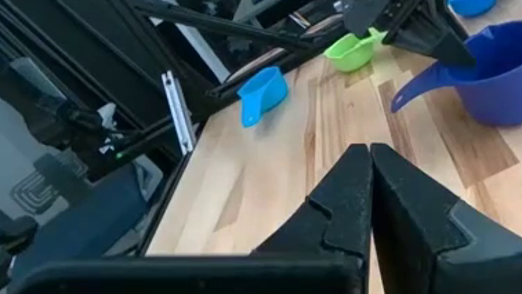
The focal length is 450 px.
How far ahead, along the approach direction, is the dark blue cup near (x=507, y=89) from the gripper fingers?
8.6 inches.
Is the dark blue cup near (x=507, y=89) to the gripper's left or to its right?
Right.
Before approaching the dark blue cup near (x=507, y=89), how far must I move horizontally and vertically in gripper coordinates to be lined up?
Right by 4.8 inches / down by 2.5 inches.
